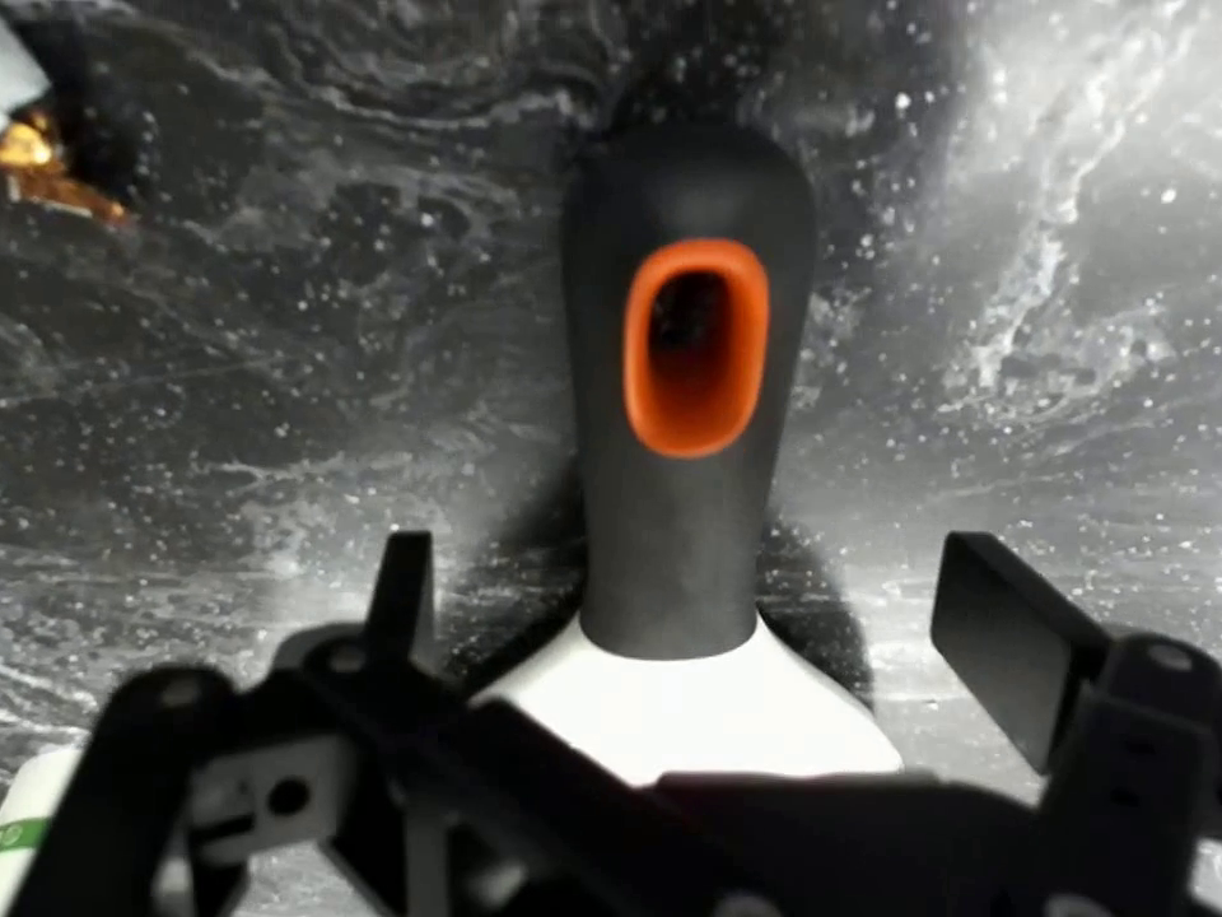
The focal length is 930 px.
### Can you tell whether the handle at (688,220) is broader than 8 centimeters?
nope

### At what distance from the camera does the handle at (688,220) appear, in cm?
approximately 12.4 centimeters

